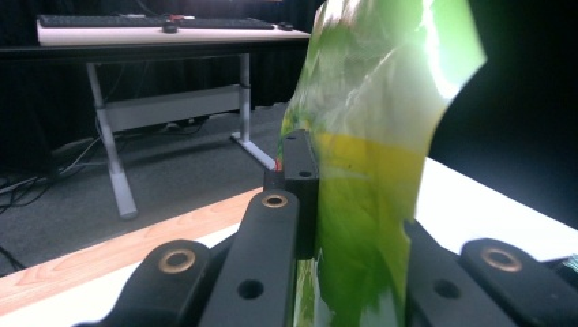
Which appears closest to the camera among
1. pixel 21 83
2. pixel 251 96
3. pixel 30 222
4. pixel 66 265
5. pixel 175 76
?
pixel 66 265

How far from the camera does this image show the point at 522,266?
0.06 m

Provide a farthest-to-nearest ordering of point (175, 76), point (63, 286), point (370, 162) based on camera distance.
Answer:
point (175, 76)
point (63, 286)
point (370, 162)

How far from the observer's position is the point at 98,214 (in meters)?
1.31

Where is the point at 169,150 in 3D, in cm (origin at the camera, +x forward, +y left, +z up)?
(182.7, 73.9, 8.2)

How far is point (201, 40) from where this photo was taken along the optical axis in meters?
1.02

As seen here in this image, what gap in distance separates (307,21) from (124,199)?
1.69m

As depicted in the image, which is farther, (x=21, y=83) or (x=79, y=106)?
(x=79, y=106)

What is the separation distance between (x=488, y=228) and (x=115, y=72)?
1794 mm

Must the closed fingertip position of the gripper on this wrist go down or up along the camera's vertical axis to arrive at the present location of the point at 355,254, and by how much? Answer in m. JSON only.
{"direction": "down", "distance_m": 0.026}

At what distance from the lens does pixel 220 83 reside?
1964mm

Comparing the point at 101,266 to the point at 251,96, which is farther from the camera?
the point at 251,96

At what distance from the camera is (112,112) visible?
4.692 feet

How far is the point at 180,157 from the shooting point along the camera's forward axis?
1777 millimetres

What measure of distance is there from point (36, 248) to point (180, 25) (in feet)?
3.43

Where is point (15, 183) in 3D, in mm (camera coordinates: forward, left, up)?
(1400, 1303, -93)

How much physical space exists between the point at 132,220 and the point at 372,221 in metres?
1.44

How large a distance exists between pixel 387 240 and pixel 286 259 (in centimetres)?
2.1

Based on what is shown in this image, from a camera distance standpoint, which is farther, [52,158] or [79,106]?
[79,106]

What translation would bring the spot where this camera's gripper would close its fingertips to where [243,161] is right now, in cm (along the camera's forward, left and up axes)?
(168.8, 28.2, 1.0)

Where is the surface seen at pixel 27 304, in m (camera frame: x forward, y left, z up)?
(0.270, 0.239, -0.129)

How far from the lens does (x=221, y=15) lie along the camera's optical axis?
161.0 centimetres

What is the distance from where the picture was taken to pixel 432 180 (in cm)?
49.5

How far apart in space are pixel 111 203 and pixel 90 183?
231 millimetres

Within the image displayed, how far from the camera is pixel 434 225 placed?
0.40m

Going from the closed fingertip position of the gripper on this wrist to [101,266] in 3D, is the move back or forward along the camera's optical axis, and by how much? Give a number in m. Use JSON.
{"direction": "forward", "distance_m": 0.207}

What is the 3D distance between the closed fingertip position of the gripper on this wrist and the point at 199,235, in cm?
30.0
